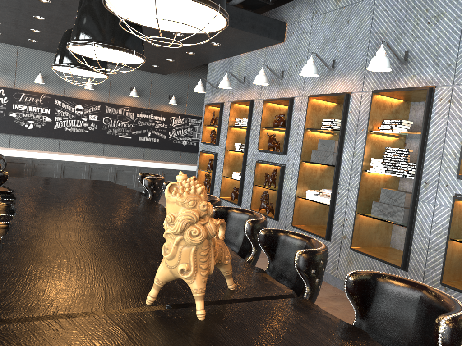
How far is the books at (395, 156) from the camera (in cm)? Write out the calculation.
Opposite edges: (383, 155), (409, 157)
True size ≈ 28.9 cm
Apparent size = √((409 − 383)² + (157 − 155)²) = 26 px
Focal length ≈ 400 px
Distance = focal length × true size / apparent size = 400 × 28.9 / 26 = 444.6 cm
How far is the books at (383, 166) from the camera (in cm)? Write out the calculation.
Opposite edges: (370, 165), (396, 167)
True size ≈ 29.2 cm
Apparent size = √((396 − 370)² + (167 − 165)²) = 26 px
Distance = focal length × true size / apparent size = 400 × 29.2 / 26 = 449.2 cm
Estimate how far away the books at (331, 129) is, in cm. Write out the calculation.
Opposite edges: (320, 129), (340, 128)
True size ≈ 25.3 cm
Apparent size = √((340 − 320)² + (129 − 128)²) = 20 px
Distance = focal length × true size / apparent size = 400 × 25.3 / 20 = 506.0 cm
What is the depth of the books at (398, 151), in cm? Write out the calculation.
Opposite edges: (385, 149), (412, 152)
True size ≈ 29.8 cm
Apparent size = √((412 − 385)² + (152 − 149)²) = 27 px
Distance = focal length × true size / apparent size = 400 × 29.8 / 27 = 441.5 cm
